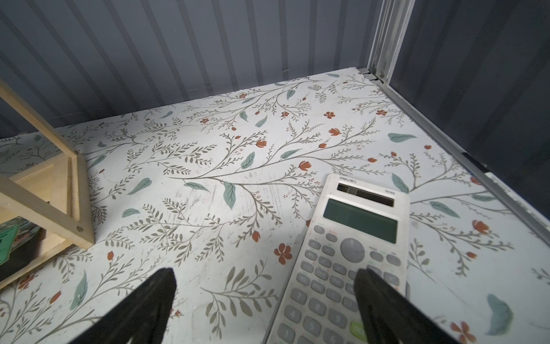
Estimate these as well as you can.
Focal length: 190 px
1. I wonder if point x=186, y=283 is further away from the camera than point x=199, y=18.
no
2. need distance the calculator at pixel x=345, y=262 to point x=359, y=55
about 40.8 centimetres
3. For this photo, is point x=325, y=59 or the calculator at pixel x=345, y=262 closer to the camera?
the calculator at pixel x=345, y=262
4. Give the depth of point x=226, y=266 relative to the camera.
about 18.1 centimetres
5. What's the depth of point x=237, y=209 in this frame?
about 22.0 centimetres
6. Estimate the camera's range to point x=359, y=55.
about 40.7 centimetres
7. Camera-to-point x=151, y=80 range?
about 40.1 centimetres
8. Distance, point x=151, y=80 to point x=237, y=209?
about 34.9 centimetres
